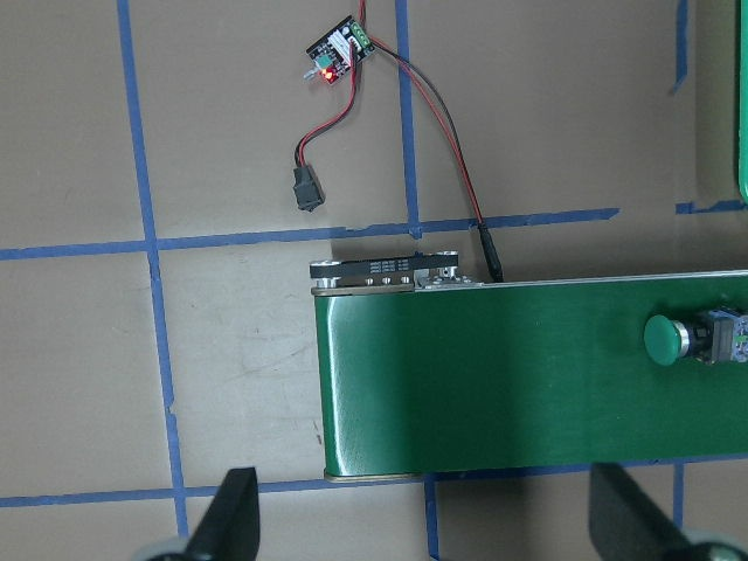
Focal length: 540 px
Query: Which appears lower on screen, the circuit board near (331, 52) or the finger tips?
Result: the finger tips
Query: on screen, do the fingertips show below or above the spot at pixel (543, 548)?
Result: above
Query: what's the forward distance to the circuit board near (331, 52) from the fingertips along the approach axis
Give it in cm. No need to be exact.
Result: 33
